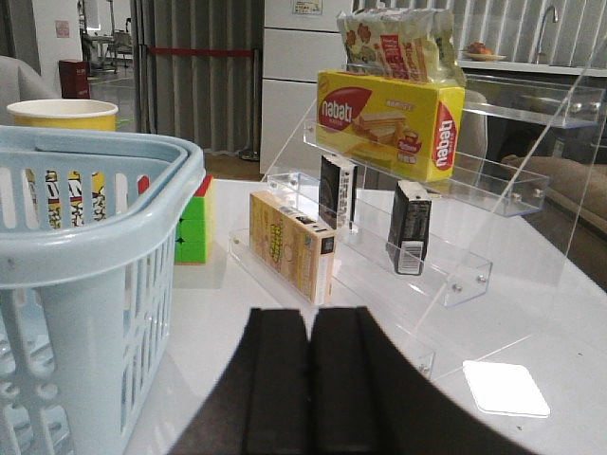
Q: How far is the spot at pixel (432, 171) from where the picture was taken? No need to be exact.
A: 46 cm
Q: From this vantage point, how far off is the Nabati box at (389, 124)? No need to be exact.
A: 49 cm
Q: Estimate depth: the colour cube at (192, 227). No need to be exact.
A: 57 cm
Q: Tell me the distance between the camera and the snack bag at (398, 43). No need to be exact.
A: 50 cm
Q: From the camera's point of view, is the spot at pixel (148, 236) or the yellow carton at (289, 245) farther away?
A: the yellow carton at (289, 245)
